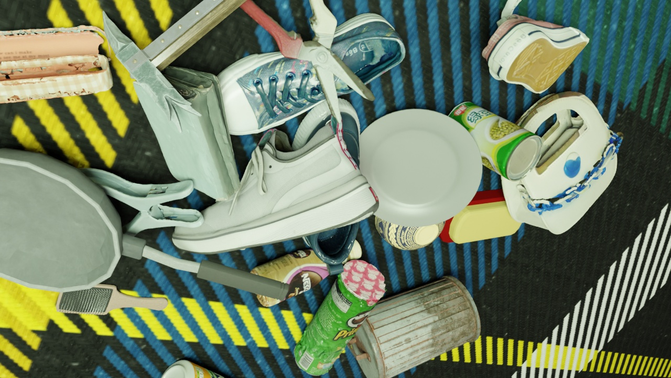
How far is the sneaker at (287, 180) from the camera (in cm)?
56.3
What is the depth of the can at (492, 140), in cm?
65.1
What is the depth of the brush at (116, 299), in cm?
63.4
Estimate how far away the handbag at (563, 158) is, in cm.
73.8
